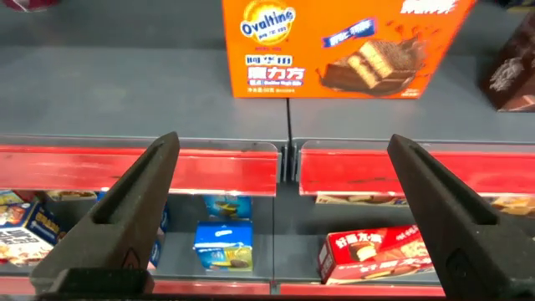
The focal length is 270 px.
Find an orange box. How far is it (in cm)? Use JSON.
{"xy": [314, 48], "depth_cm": 22.3}
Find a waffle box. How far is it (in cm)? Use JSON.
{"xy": [370, 254], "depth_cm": 47.0}
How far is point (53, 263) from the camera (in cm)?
6.4
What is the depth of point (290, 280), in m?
0.55
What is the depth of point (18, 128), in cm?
23.5
